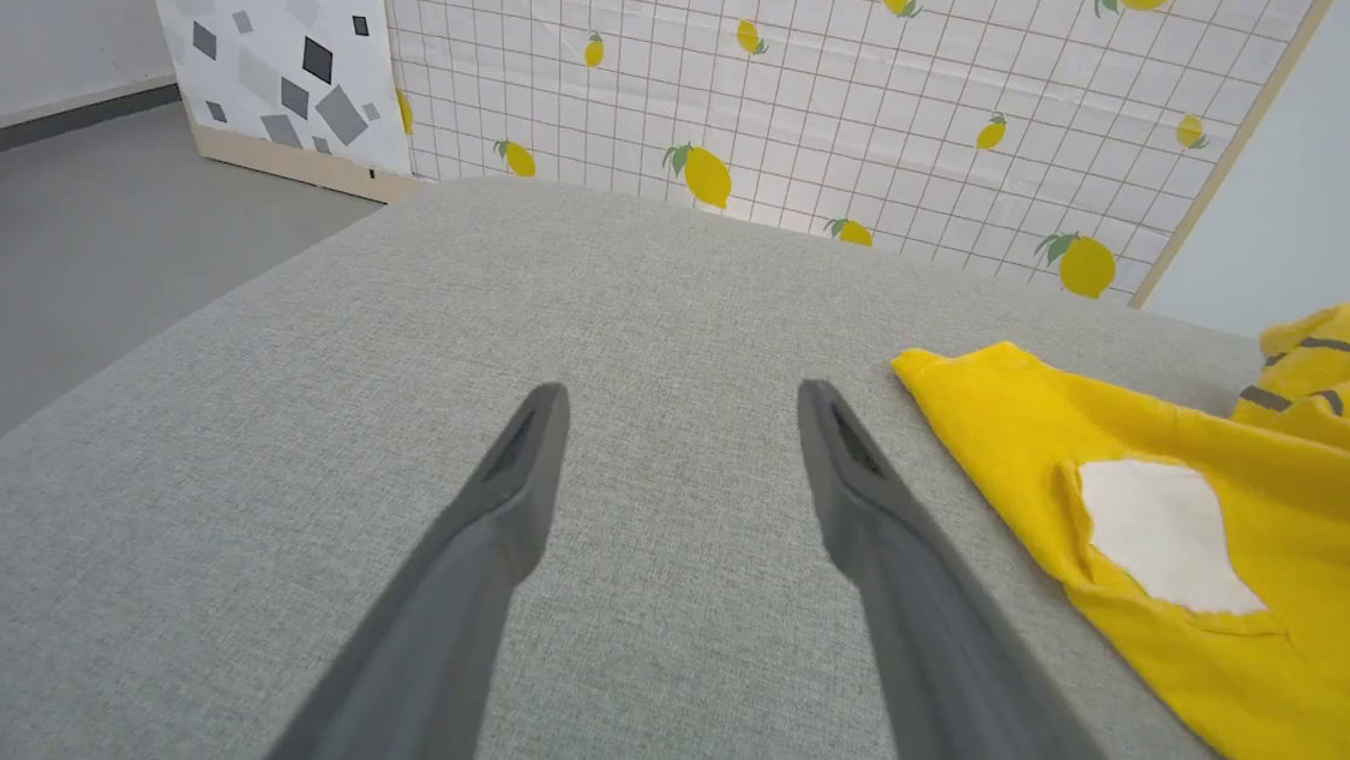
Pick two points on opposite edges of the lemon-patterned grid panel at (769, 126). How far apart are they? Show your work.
Real size: about 121.6 cm
Edges: (414, 126), (1240, 126)
Apparent size = 1240 - 414 = 826 px
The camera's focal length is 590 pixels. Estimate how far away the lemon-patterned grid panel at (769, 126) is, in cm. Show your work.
Distance = focal length * real size / apparent size = 590 * 121.6 / 826 = 86.9 cm
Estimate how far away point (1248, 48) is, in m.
0.651
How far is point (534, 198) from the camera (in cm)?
44.3
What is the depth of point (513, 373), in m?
0.268
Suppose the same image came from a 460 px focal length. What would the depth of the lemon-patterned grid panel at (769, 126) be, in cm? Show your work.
Distance = focal length * real size / apparent size = 460 * 121.6 / 826 = 67.7 cm
